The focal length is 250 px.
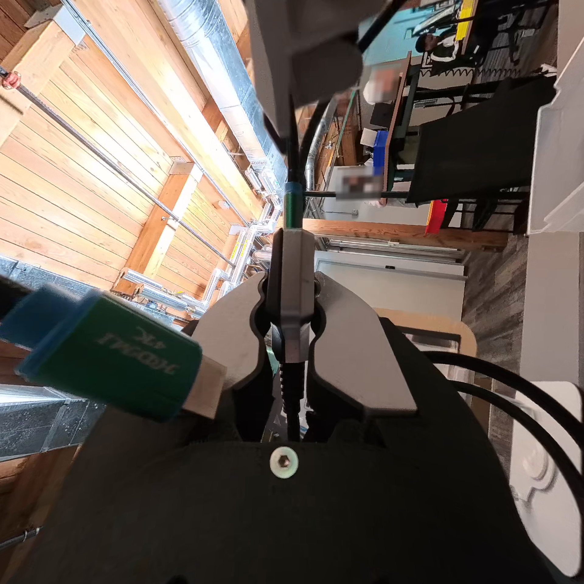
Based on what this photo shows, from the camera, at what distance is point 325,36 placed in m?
0.103

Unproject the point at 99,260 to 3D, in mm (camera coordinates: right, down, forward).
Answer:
(-1753, -284, 2229)

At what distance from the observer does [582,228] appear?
0.294m

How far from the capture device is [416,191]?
89.0cm

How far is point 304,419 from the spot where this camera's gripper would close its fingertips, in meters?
0.429

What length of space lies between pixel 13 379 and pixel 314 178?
4737mm

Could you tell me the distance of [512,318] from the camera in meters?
2.124

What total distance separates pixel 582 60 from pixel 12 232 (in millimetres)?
2700

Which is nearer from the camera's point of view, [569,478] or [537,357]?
[569,478]

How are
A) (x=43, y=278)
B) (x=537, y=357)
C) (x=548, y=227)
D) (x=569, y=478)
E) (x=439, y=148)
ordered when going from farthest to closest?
(x=43, y=278), (x=439, y=148), (x=537, y=357), (x=548, y=227), (x=569, y=478)

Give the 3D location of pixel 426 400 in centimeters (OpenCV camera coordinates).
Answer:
(3.6, 2.9, 6.6)

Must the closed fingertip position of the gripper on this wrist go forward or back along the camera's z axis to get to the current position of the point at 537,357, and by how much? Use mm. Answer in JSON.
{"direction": "forward", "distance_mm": 286}

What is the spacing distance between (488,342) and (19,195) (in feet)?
13.809

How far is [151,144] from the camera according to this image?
8.122 feet

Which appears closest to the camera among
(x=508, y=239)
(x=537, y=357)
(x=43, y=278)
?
(x=537, y=357)

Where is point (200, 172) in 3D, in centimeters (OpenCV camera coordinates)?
(-101.1, -131.3, 270.2)

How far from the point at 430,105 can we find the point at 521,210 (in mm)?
2417

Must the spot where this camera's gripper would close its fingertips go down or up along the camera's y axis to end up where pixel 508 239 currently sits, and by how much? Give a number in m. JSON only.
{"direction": "up", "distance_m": 0.534}

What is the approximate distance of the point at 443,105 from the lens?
3381 mm

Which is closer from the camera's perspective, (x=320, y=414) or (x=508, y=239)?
(x=320, y=414)

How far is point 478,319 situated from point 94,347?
12.181 ft

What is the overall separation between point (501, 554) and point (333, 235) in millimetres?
3425

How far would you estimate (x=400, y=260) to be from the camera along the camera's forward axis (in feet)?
13.591

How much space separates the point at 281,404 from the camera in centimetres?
55.7

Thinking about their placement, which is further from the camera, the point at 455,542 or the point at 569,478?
the point at 569,478

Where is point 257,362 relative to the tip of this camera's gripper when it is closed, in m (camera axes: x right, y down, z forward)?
(-0.010, 0.031, -0.068)

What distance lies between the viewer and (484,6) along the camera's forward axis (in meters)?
2.669
